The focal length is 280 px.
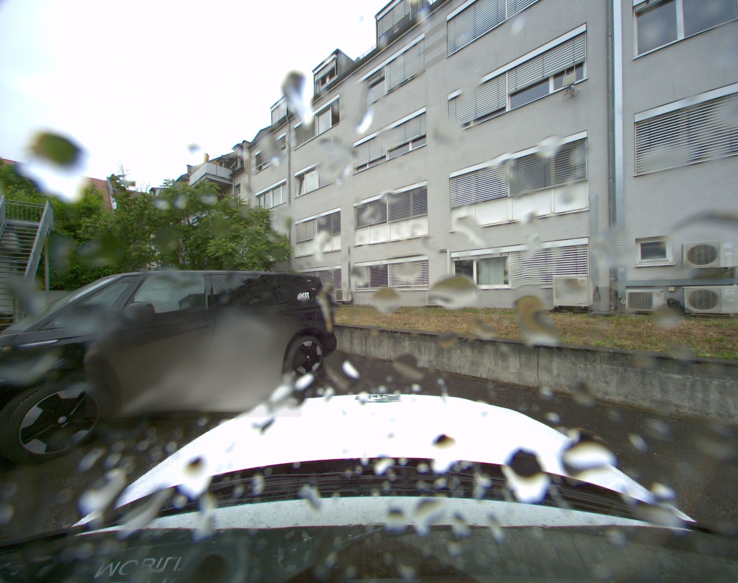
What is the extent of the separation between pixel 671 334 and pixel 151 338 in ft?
24.3

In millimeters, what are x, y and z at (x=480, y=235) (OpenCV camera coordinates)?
(3847, -1944, 10010)

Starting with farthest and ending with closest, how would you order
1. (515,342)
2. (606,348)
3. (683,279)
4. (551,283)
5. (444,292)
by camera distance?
(444,292), (551,283), (683,279), (515,342), (606,348)

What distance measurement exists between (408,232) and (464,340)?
26.7ft

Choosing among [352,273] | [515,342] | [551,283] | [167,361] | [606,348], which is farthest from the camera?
[352,273]

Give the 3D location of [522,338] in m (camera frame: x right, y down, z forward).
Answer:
(2.39, 0.78, 4.44)

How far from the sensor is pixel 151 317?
10.9 feet

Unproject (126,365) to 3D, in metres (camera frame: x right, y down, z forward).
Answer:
(-2.79, 0.84, 3.11)

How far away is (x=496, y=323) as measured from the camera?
610 centimetres

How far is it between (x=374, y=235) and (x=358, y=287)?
2.69 meters

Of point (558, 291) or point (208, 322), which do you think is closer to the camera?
point (208, 322)

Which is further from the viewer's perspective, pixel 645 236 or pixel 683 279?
pixel 645 236

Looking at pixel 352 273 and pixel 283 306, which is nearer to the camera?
pixel 283 306

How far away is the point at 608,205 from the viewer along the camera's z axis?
25.2 ft

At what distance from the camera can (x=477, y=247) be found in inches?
397

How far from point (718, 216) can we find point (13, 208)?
26.3m

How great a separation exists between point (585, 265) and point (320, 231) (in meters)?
12.7

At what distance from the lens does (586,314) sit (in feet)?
23.3

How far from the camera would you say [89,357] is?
9.33 feet

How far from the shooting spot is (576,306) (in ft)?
26.9

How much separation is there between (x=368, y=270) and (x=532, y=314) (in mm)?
7727

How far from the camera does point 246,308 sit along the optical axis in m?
4.10

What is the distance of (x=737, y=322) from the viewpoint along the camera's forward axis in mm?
5096
